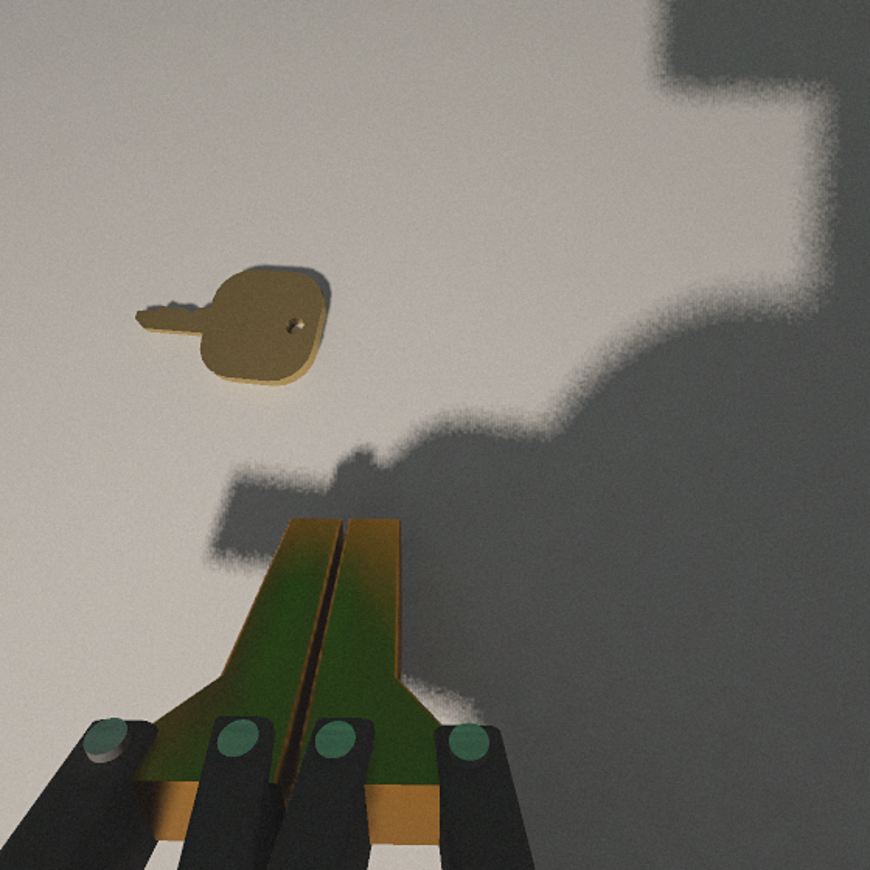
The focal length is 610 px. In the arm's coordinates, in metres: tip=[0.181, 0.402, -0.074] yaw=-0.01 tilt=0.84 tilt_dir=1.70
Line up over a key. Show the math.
Key: at (252, 327)
Spot straight below the gripper: (358, 550)
Offset right in the image ≈ -0.025 m
Offset up in the image ≈ 0.048 m
Image right, in the arm's axes = (cos(yaw), sin(yaw)) = (cos(-0.01), sin(-0.01)) = (1.000, -0.010)
Image up, in the arm's axes = (-sin(yaw), cos(yaw)) = (0.010, 1.000)
Move = offset right × image right + offset up × image up = -0.025 × (1.000, -0.010) + 0.048 × (0.010, 1.000) = (-0.025, 0.048) m
Goal = tip + move = (0.181, 0.402) + (-0.025, 0.048) = (0.156, 0.450) m
Distance to move = √((-0.025)² + 0.048²) = 0.054 m
Lined up to begin with (within 0.02 m)? 0.054 ≥ 0.02, so no
